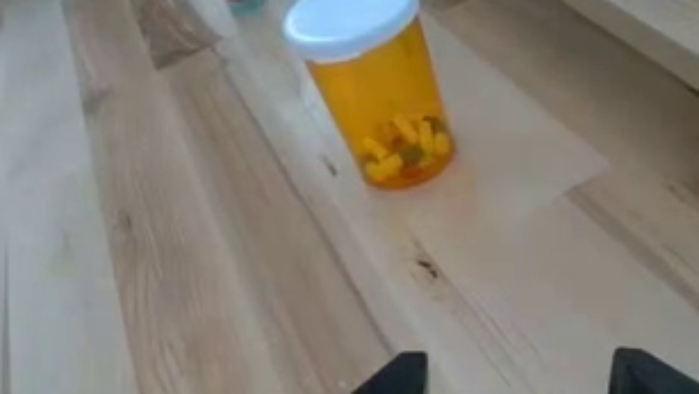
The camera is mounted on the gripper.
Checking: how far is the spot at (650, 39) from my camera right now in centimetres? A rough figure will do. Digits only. 23
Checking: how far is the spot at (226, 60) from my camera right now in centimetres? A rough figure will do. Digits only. 41
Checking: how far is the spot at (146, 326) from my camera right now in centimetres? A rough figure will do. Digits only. 28
